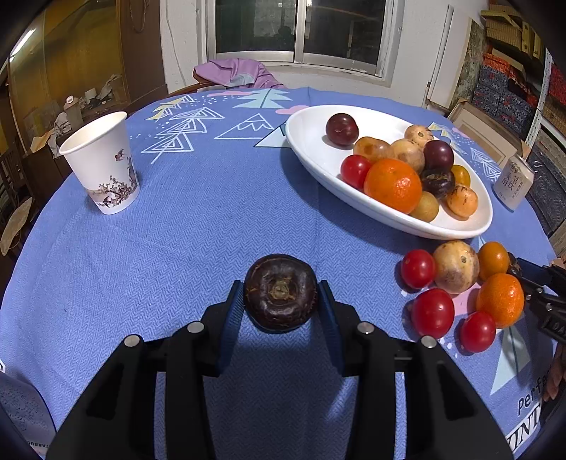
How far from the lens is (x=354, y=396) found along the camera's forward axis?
9.0cm

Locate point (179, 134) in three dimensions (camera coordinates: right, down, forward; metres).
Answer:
(-0.147, -0.145, 0.273)

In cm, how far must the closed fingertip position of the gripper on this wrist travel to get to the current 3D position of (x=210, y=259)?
5.2

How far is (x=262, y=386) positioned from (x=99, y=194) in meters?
0.20

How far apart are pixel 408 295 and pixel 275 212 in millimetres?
121

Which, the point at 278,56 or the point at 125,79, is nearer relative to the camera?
the point at 125,79

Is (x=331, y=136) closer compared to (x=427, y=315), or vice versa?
(x=427, y=315)

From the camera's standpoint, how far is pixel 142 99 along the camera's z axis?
2.500ft

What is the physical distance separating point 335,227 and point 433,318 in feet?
0.33

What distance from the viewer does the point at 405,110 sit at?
420mm

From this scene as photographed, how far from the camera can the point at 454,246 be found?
0.400 feet

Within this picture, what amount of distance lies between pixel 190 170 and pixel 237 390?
20.7 centimetres

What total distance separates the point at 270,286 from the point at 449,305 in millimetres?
109

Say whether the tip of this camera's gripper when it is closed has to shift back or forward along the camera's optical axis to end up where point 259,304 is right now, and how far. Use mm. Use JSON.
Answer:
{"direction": "back", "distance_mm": 25}

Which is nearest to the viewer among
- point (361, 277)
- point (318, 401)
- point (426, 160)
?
point (318, 401)

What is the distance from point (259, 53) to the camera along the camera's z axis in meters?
1.00

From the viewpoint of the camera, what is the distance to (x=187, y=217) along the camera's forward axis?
0.17 meters

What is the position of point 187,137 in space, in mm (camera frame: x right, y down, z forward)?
(-129, -134, 266)

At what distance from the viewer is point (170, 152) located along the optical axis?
240mm

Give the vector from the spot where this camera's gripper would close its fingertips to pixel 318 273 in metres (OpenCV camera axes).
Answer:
(0.026, -0.008, 0.010)

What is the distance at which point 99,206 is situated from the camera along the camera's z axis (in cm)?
16.0

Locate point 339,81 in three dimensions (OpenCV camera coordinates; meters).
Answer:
(0.361, -0.912, 1.046)

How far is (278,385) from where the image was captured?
9.5cm

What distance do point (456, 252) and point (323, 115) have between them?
0.23 metres

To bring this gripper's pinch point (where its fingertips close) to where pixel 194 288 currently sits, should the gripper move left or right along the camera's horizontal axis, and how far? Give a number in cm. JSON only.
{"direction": "left", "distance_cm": 5.4}

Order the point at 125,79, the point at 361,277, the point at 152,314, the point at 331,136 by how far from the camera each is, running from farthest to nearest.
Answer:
1. the point at 125,79
2. the point at 331,136
3. the point at 361,277
4. the point at 152,314

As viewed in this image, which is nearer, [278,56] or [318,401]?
[318,401]
